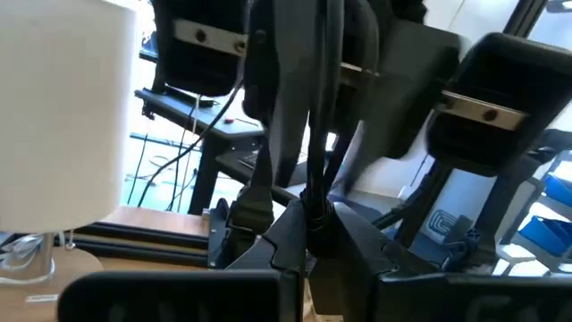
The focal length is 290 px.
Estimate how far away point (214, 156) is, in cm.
96.7
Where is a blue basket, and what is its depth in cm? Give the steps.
Location: (547, 232)
Edge pixels: (543, 249), (549, 219)
Size in pixels = √((549 - 543)² + (249 - 219)²) = 31 px
Real size ≈ 33.1 cm
Depth = focal length × real size / size in pixels = 290 × 33.1 / 31 = 309.6 cm
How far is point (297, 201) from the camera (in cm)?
10.4
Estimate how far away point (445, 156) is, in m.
0.151
